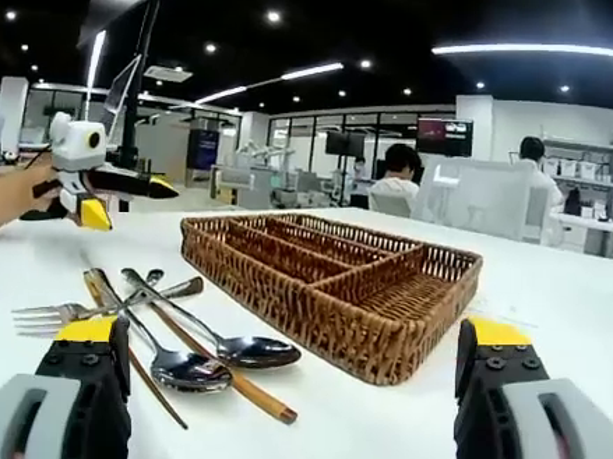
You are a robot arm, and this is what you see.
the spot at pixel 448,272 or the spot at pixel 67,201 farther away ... the spot at pixel 448,272
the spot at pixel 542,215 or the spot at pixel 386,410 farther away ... the spot at pixel 542,215
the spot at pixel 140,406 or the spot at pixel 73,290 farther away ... the spot at pixel 73,290
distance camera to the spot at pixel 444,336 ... 0.256 m
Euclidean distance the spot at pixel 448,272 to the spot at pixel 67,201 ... 0.497 m
